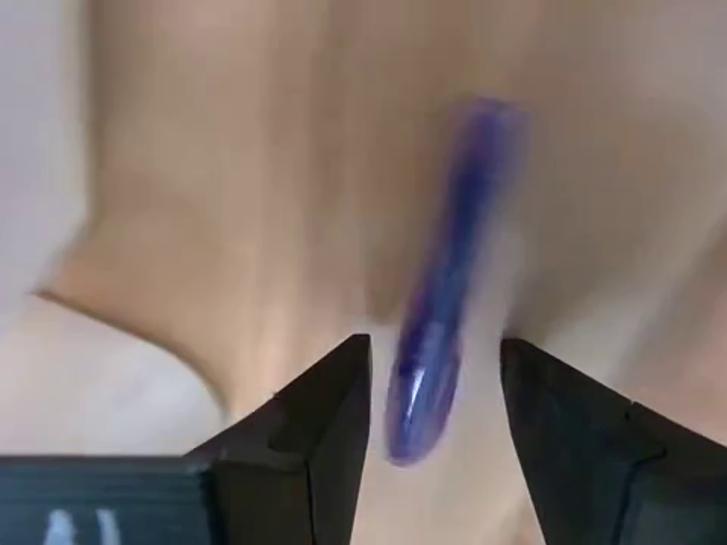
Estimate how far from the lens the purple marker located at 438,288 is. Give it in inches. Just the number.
4.0

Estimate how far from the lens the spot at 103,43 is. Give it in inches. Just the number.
3.7

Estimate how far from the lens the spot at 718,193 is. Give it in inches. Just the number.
3.1

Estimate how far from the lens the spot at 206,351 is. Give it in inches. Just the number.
5.2

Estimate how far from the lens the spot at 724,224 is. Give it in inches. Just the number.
3.2

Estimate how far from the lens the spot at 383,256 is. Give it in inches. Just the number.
4.0

